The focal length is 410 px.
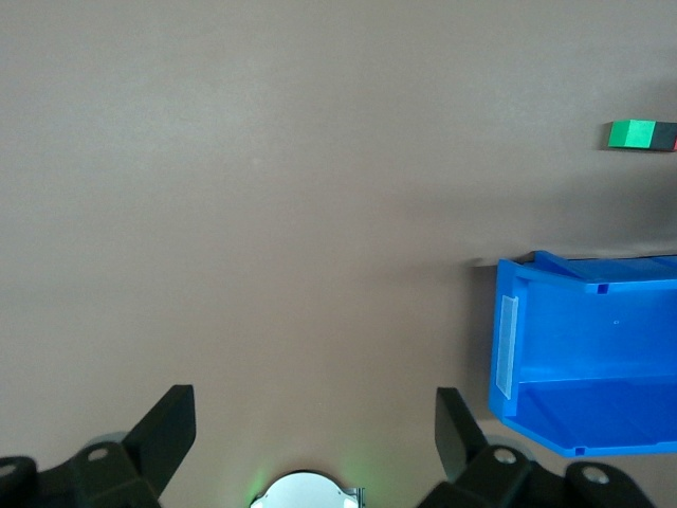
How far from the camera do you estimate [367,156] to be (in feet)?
1.890

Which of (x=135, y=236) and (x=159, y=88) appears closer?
(x=159, y=88)

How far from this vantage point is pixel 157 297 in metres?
0.623

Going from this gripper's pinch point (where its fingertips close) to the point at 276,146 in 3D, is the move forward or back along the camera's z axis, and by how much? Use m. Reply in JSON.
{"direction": "forward", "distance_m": 0.407}

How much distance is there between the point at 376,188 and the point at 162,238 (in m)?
0.321

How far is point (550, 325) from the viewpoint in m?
0.644

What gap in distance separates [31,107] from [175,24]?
0.750 feet

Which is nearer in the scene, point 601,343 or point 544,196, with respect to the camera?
point 544,196

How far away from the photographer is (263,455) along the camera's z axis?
697 mm

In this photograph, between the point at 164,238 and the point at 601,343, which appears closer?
the point at 164,238

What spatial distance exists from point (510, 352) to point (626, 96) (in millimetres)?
390

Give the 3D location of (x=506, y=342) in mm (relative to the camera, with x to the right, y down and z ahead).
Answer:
(237, 121, 588)

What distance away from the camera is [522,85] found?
55.6cm

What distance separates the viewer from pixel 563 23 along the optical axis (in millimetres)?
537

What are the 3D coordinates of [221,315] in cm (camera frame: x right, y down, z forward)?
(-18.5, 8.9, 63.2)

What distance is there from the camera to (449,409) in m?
0.132

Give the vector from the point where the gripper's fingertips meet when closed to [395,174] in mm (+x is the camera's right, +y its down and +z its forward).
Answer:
(87, -182, 419)

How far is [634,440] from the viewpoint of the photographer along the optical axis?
0.547 metres

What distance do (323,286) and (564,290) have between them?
372 millimetres

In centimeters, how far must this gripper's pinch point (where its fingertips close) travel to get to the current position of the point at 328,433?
57.3

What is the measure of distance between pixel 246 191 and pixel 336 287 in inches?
7.62

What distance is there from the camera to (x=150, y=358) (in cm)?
64.8

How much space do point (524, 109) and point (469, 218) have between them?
0.166 metres

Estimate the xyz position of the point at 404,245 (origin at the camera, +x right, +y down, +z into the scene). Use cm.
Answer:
(9.4, -2.0, 60.9)

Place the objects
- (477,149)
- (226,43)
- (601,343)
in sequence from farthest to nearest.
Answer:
(601,343)
(477,149)
(226,43)

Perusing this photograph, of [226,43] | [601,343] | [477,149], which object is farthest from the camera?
[601,343]

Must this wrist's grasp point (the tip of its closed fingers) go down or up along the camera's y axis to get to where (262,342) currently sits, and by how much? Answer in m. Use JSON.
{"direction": "down", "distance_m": 0.070}
